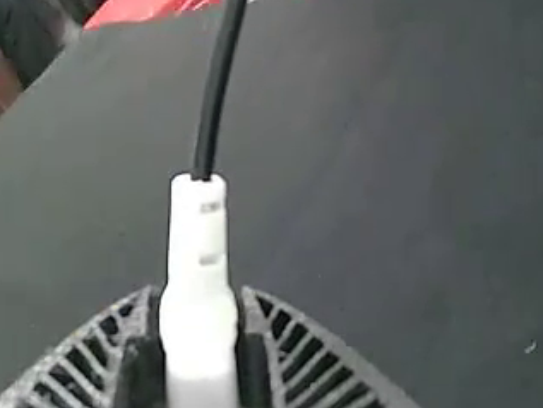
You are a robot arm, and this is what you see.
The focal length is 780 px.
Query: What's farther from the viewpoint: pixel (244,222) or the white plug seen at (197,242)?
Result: pixel (244,222)
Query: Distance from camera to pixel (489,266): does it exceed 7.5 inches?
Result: yep
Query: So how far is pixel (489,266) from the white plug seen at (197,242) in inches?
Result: about 8.0 inches
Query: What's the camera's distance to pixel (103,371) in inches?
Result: about 4.4 inches
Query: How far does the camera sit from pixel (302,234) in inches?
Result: about 15.0 inches
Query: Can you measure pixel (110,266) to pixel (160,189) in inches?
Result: about 2.5 inches
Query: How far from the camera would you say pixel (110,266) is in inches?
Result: about 17.8 inches
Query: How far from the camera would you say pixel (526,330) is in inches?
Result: about 10.9 inches
